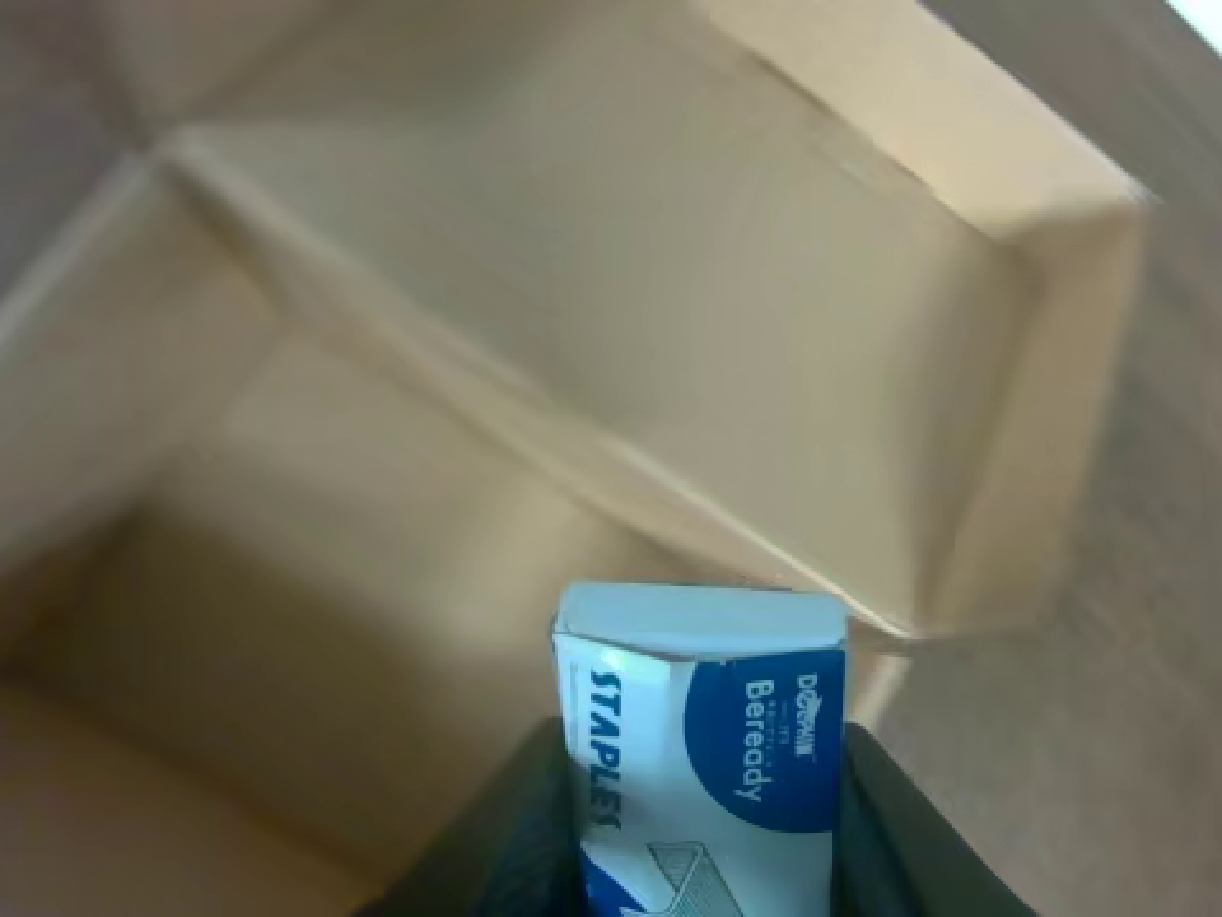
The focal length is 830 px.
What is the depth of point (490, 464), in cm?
26.8
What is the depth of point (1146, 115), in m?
0.345
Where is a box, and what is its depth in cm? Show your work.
Location: (701, 671)
Edges: (568, 750), (838, 750)
Size in the image = 838 - 568 = 270 px
Physical size ~ 2.6 cm
Depth = focal length * physical size / size in the image = 830 * 2.6 / 270 = 8.0 cm
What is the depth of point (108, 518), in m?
0.231
